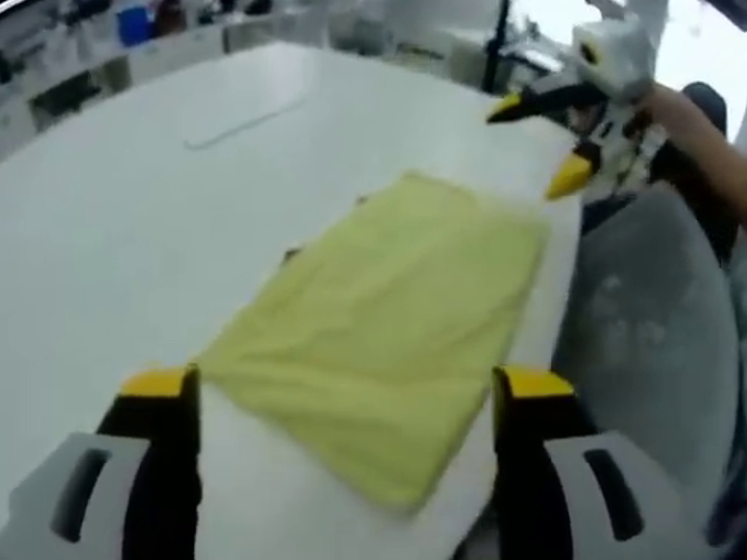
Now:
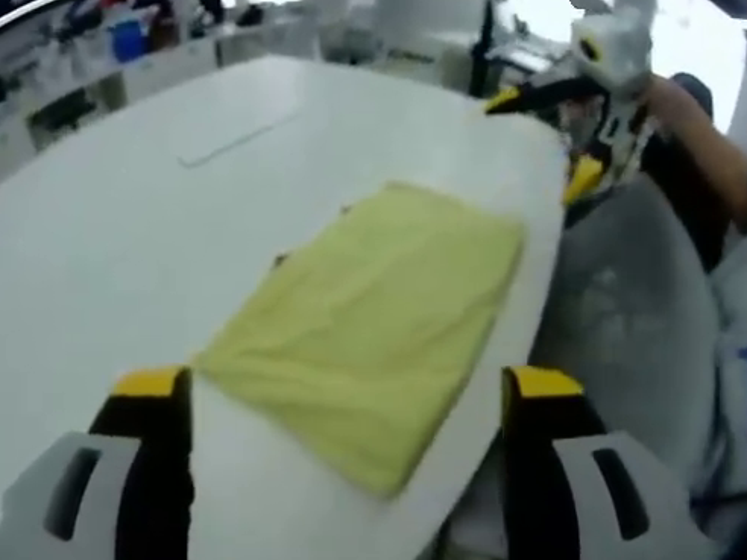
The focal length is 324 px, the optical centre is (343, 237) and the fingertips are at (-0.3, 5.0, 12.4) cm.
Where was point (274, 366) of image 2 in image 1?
[281, 370]
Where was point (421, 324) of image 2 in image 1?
[443, 326]
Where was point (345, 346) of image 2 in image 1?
[360, 349]
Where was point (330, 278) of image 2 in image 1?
[345, 274]
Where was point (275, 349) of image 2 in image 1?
[282, 352]
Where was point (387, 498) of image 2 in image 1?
[406, 515]
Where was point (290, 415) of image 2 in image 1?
[299, 425]
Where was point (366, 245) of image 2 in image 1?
[383, 239]
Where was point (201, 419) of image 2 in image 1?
[208, 421]
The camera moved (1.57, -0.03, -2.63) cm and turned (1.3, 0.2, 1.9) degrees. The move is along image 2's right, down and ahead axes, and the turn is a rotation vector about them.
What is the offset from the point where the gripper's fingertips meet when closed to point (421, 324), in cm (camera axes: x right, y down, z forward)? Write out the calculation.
Same point in image 1: (443, 326)
Lens distortion: too large to triangulate
Depth ≈ 29.3 cm
Right of the camera ≈ 7.4 cm
Down from the camera ≈ 8.2 cm
From the fingertips = (right, down, depth) - fingertips = (7.4, 8.2, 29.3) - (-0.3, 5.0, 12.4) = (7.7, 3.2, 16.9) cm
Between the fingers? no
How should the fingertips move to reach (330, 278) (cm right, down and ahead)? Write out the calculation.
Same point in image 1: (345, 274)
Lens distortion: too large to triangulate
Depth ≈ 33.4 cm
Right of the camera = (x - centre x) * depth / focal length = (330 - 343) * 33.4 / 324 = -1.3 cm
Down from the camera = (y - centre y) * depth / focal length = (278 - 237) * 33.4 / 324 = 4.2 cm
From the fingertips = (right, down, depth) - fingertips = (-1.3, 4.2, 33.4) - (-0.3, 5.0, 12.4) = (-1.0, -0.8, 21.0) cm
Between the fingers? no
